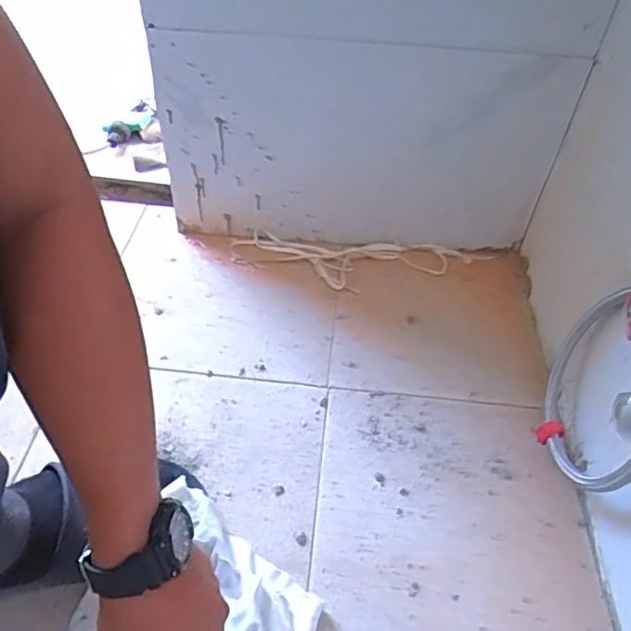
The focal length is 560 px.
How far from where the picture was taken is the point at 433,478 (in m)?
0.586

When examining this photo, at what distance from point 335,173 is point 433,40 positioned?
0.215 metres

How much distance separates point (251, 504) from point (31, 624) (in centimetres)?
20.7

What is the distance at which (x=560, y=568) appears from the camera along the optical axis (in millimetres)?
529

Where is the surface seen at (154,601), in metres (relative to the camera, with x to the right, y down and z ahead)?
(-0.106, 0.188, 0.372)

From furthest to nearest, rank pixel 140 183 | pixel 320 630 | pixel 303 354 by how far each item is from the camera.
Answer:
pixel 140 183 > pixel 303 354 > pixel 320 630

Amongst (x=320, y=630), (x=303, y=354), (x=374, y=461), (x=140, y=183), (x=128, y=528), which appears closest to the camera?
(x=128, y=528)

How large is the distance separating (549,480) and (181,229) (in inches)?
23.55

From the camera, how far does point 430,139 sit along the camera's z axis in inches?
27.75

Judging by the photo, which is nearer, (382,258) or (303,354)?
(303,354)

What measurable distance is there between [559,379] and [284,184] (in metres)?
0.429

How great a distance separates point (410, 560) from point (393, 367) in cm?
22.6

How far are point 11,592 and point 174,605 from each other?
0.178 meters

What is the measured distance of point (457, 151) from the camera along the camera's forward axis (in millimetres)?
721

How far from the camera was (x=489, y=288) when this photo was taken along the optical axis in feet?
2.583

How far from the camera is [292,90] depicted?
66.8 cm

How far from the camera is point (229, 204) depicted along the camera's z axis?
2.638 ft

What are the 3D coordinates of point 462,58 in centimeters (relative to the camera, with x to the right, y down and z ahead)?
(16.1, -28.1, 61.8)

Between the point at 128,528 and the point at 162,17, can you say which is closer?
the point at 128,528

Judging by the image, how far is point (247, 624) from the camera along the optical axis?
46.7 centimetres

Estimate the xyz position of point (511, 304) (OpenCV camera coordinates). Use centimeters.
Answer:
(26.7, -1.5, 76.9)

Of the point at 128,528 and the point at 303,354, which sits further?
the point at 303,354

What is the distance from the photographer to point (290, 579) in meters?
0.511
